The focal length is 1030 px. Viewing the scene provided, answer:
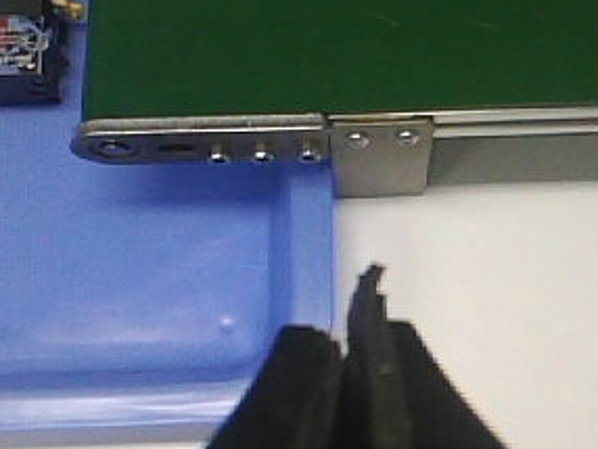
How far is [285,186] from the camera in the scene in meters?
0.35

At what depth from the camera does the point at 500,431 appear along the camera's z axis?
0.34 m

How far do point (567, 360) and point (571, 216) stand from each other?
0.05 meters

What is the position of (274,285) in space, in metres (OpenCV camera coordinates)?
(-0.008, 0.021, 0.359)

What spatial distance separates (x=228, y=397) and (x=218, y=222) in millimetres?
71

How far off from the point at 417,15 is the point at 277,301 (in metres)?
0.11

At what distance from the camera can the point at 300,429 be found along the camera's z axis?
8.8 cm

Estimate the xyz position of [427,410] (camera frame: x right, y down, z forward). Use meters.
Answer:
(0.011, 0.016, 0.091)

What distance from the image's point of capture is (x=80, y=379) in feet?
1.15

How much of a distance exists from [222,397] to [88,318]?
6.5cm

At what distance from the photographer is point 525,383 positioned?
1.138 ft

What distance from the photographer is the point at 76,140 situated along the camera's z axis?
32.2 centimetres

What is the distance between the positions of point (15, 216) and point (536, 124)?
0.624 feet

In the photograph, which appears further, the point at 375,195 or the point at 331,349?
the point at 375,195

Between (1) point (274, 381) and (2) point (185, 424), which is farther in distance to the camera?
(2) point (185, 424)

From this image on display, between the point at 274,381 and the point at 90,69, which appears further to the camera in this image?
the point at 90,69

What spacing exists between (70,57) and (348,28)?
12.5cm

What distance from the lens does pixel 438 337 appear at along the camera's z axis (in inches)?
13.92

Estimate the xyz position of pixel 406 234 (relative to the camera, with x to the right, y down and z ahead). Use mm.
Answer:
(38, 4, 365)

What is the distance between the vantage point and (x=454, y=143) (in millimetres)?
351

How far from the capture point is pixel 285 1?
1.068ft
